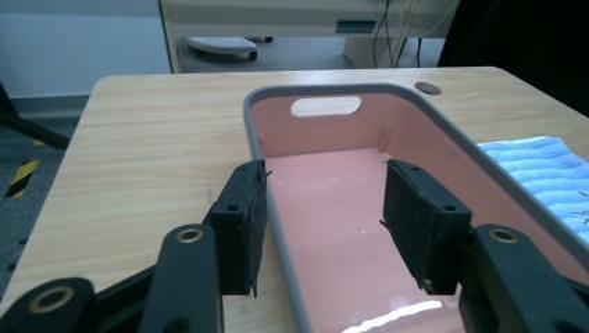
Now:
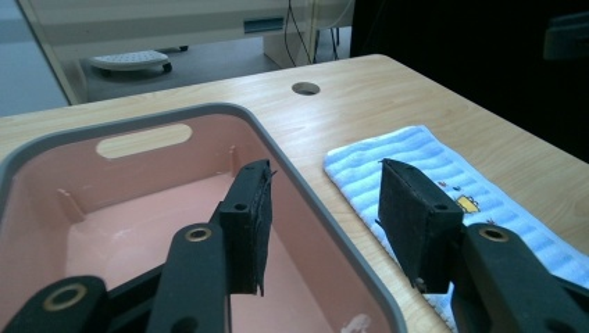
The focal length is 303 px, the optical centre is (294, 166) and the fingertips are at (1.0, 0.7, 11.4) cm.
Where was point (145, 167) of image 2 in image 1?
[316, 128]
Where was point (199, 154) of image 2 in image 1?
[358, 126]
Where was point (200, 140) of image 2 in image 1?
[364, 114]
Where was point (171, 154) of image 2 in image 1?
[337, 122]
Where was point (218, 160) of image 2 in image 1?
[371, 135]
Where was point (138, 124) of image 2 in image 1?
[326, 90]
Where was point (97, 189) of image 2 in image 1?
[279, 140]
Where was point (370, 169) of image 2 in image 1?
[508, 167]
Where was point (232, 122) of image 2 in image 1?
[398, 103]
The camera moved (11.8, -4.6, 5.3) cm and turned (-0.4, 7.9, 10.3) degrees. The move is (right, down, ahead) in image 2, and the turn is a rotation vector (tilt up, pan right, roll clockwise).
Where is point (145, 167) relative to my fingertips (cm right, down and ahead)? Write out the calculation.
Same point in image 1: (316, 128)
Lens distortion: small
Corrected for the turn = (316, 128) rotated by (0.4, -7.9, -10.3) degrees = (267, 126)
Parallax in x = 267 - 145 = 122 px
Pixels from centre = 267 - 294 = -27 px
Depth = (focal length * move right - pixels from centre * move ahead) / parallax = (303 * 11.8 - (-27) * 5.3) / 122 = (3575.4 - (-143.1)) / 122 = 3718.5 / 122 = 30.5 cm
Right of the camera: about -15.2 cm
Down from the camera: about 0.0 cm
From the fingertips = (right, down, depth) - fingertips = (-15.2, 0.0, 30.5) - (1.0, 0.7, 11.4) = (-16.2, -0.7, 19.1) cm
If I closed now, would that point be between the fingertips? no
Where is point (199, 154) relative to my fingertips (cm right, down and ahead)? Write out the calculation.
Same point in image 1: (358, 126)
Lens distortion: small
Corrected for the turn = (358, 126) rotated by (0.4, -7.9, -10.3) degrees = (307, 118)
Parallax in x = 307 - 199 = 108 px
Pixels from centre = 307 - 294 = 13 px
Depth = (focal length * move right - pixels from centre * move ahead) / parallax = (303 * 11.8 - 13 * 5.3) / 108 = (3575.4 - 68.9) / 108 = 3506.5 / 108 = 32.5 cm
Right of the camera = (x - centre x) * depth / focal length = (199 - 294) * 32.5 / 303 = -10.2 cm
Down from the camera = (y - centre y) * depth / focal length = (154 - 166) * 32.5 / 303 = -1.3 cm
From the fingertips = (right, down, depth) - fingertips = (-10.2, -1.3, 32.5) - (1.0, 0.7, 11.4) = (-11.2, -2.0, 21.1) cm
If I closed now, would that point be between the fingertips? no
